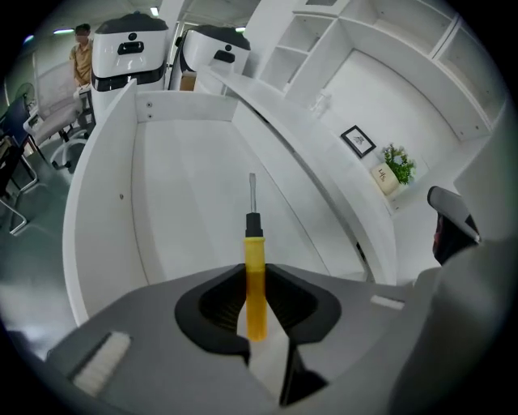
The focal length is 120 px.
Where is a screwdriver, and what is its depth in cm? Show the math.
Position in the image: (255, 243)
Endpoints: (244, 258), (264, 257)
Apparent span = sqrt((264 - 244)**2 + (258 - 257)**2) = 20 px
Physical span ~ 1.9 cm
Distance from the camera = focal length * physical span / apparent span = 120 * 1.9 / 20 = 11.4 cm
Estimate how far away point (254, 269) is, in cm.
10.3
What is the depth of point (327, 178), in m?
0.145
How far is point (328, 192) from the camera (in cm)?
14.5
